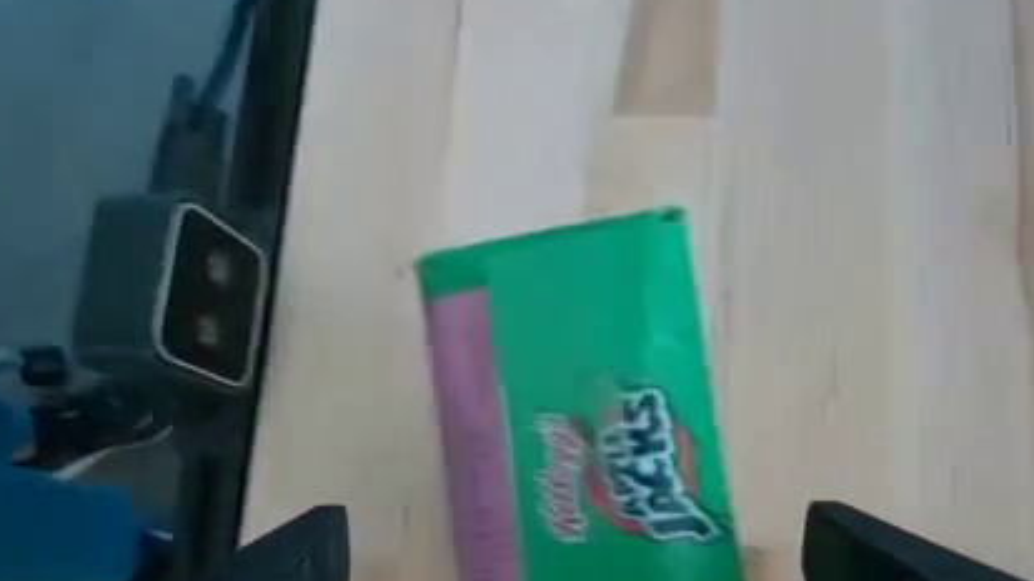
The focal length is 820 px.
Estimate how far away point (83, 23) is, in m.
1.365
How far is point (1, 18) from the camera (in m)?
1.397
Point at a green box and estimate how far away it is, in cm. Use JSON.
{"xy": [597, 547], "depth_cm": 10.2}
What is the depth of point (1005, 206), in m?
0.226
